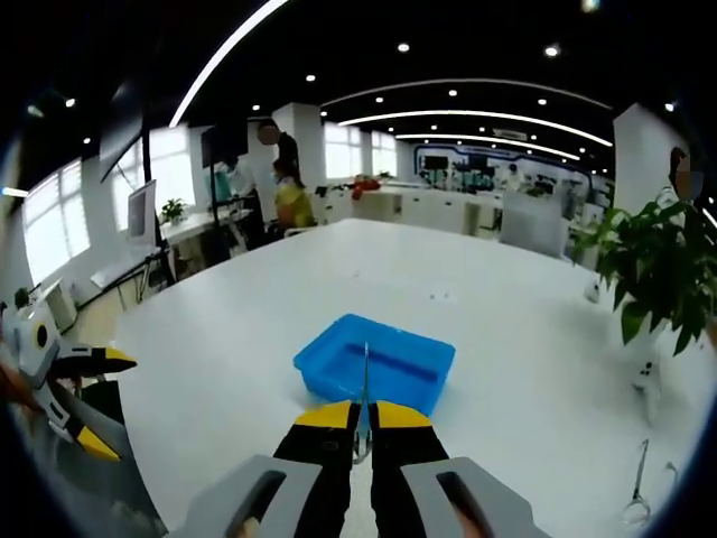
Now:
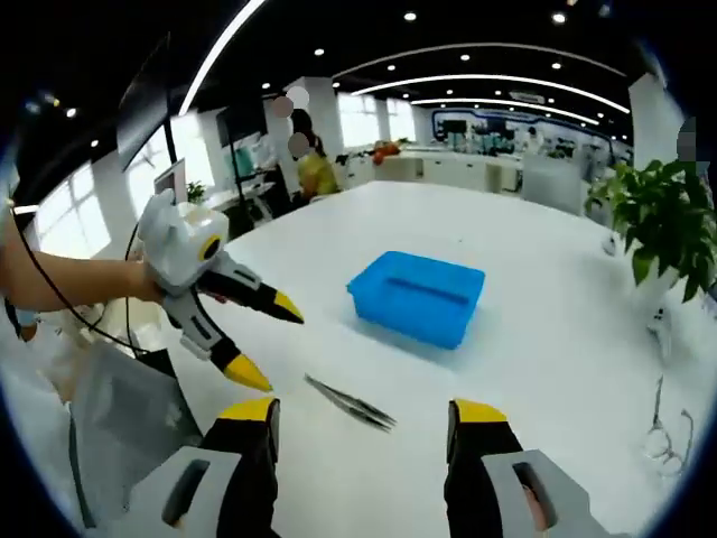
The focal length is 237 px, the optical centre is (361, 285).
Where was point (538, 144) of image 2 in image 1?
[518, 181]
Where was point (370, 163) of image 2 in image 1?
[348, 196]
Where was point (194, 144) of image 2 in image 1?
[179, 158]
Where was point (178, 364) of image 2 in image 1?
[129, 413]
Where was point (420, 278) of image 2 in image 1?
[383, 347]
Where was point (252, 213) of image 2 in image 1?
[228, 239]
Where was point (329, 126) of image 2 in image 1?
[313, 155]
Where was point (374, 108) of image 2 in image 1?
[359, 140]
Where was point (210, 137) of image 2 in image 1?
[194, 154]
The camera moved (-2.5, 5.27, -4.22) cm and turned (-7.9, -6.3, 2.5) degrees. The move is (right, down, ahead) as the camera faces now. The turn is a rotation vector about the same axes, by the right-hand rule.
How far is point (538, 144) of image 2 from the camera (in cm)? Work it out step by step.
Match in image 1: (518, 181)
Lens distortion: too large to triangulate
Depth by eye ≈ 315.0 cm
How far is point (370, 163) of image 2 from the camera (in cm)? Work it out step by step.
Match in image 1: (348, 196)
Lens distortion: too large to triangulate
Depth by eye ≈ 297.1 cm
